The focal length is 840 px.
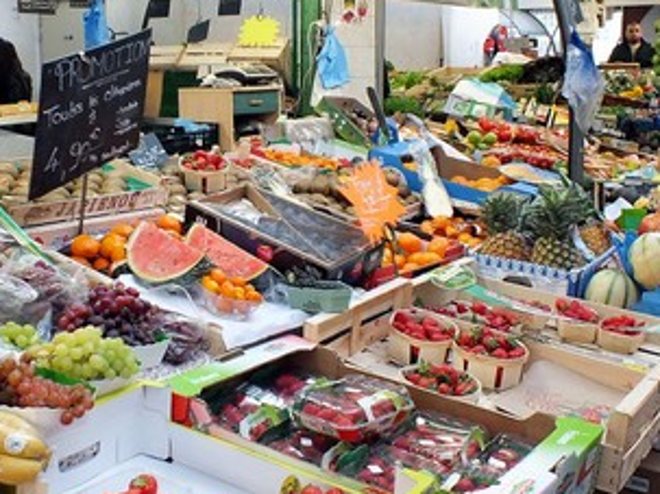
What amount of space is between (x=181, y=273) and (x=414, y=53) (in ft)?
58.8

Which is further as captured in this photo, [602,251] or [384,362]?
[602,251]

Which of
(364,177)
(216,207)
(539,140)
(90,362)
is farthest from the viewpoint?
(539,140)

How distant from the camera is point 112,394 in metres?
2.05

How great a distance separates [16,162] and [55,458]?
262 cm

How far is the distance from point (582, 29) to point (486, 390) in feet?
53.4

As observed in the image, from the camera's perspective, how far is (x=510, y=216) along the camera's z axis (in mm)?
4145

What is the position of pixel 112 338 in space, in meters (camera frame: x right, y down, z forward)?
(-0.58, 0.25, 2.20)

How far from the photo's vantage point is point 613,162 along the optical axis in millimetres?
7244

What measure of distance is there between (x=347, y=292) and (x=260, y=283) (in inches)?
15.2

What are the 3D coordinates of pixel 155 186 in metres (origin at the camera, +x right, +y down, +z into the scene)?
(-0.85, -0.30, 3.99)

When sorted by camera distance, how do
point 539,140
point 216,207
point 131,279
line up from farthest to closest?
point 539,140
point 216,207
point 131,279

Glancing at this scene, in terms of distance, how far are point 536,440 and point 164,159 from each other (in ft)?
9.61

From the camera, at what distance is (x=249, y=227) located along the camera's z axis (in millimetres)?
3506

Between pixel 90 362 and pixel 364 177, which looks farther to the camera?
pixel 364 177

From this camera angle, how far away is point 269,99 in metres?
7.16

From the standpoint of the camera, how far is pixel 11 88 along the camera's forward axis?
8725 mm

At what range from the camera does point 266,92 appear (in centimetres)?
714

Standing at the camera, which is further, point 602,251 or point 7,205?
point 602,251

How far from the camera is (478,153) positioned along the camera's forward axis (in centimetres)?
683

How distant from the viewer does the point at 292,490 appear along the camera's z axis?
1859mm

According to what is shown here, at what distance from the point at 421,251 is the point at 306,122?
2.47 metres

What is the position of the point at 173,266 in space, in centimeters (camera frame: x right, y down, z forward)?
(-58, 7, 304)
